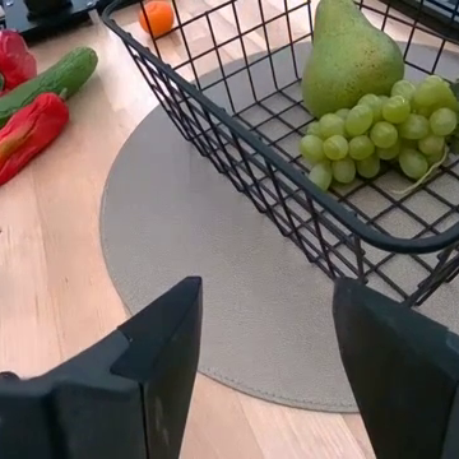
(1) If the cucumber seen at <63, 78> should be pushed away from the green pear seen at <355, 65>, do the fingers go on its right or left side in the camera image?
Solution: Right
(2) To place a cup beside the green pear seen at <355, 65> on the side away from the cucumber seen at <63, 78>, should it go left or right of the green pear seen at <355, 65> in the image?
Solution: Right
(3) Is it correct to say that the green pear seen at <355, 65> sits nearer to the camera than the cucumber seen at <63, 78>?
Solution: Yes
